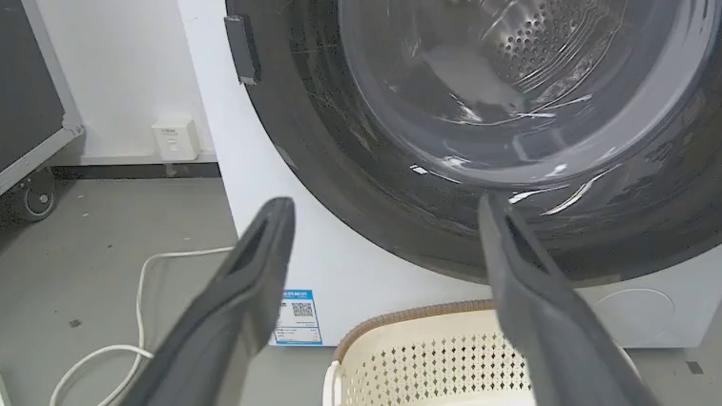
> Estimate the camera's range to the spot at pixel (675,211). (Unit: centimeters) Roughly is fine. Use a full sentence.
The camera sees the spot at pixel (675,211) at a depth of 43 centimeters.
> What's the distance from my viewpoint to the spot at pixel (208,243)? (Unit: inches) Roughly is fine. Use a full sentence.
The depth of the spot at pixel (208,243) is 39 inches.
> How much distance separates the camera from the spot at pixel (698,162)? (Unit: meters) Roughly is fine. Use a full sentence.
Measured from the camera, the spot at pixel (698,162) is 0.41 meters away.
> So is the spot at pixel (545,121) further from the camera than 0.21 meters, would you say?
Yes
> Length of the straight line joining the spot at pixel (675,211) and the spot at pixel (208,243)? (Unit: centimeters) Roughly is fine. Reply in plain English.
Straight-line distance, the spot at pixel (675,211) to the spot at pixel (208,243): 84 centimeters.
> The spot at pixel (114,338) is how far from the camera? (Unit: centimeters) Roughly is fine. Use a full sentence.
The range from the camera to the spot at pixel (114,338) is 80 centimeters.
